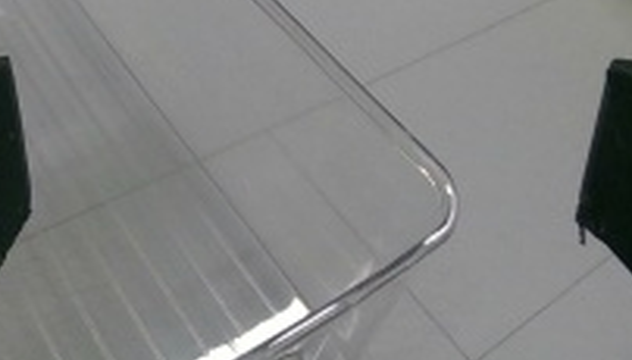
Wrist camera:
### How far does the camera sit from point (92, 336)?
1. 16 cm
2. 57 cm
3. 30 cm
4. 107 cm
1

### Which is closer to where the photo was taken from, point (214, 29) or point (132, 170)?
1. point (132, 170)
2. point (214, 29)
1

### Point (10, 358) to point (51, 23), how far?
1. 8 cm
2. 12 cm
2

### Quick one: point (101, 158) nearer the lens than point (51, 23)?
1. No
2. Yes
2

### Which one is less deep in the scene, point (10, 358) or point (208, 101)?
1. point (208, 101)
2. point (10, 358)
2

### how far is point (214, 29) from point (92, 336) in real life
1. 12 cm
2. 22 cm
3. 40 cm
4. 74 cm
1

